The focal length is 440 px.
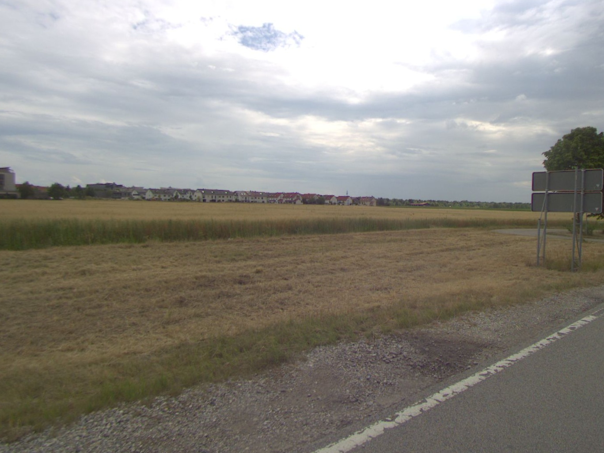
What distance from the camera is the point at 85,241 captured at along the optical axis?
16.8 meters

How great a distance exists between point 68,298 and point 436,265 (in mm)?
9381

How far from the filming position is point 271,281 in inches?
367

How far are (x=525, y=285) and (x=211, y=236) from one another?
1462cm

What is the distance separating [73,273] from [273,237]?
1090 cm

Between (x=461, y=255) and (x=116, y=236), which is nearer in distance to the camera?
(x=461, y=255)

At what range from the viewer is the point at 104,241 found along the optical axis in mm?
16911

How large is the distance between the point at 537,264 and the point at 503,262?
0.99 metres

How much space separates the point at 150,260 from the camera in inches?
493

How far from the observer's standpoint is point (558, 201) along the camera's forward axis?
42.3ft

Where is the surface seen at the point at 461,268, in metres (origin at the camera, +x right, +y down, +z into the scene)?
(4.67, 1.17, 12.51)

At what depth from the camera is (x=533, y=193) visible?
1344 cm

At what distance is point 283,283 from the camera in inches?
352

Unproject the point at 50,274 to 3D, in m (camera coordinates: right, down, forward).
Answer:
(-5.49, 1.01, 10.25)

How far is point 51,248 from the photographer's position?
14.9 metres

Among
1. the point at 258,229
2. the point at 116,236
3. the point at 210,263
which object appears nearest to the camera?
the point at 210,263

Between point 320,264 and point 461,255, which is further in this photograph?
point 461,255

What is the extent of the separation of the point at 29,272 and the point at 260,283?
522 cm

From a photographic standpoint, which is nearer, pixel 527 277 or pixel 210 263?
pixel 527 277

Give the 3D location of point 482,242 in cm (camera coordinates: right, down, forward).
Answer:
(863, 75, 2023)

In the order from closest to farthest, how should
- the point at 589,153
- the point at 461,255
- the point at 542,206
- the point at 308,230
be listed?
the point at 542,206 < the point at 461,255 < the point at 308,230 < the point at 589,153

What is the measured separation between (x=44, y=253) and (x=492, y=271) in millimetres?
12300

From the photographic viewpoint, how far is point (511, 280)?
31.9ft
